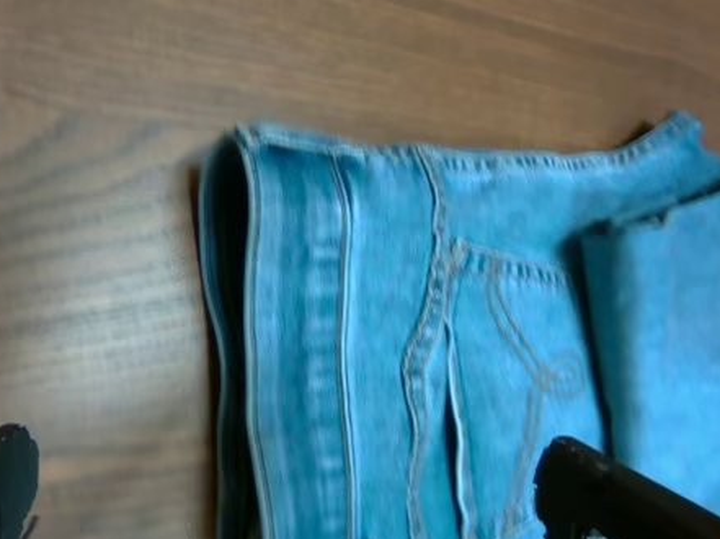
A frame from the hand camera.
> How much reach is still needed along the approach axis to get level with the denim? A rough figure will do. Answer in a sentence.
I'd say 157 mm.
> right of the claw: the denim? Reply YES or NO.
YES
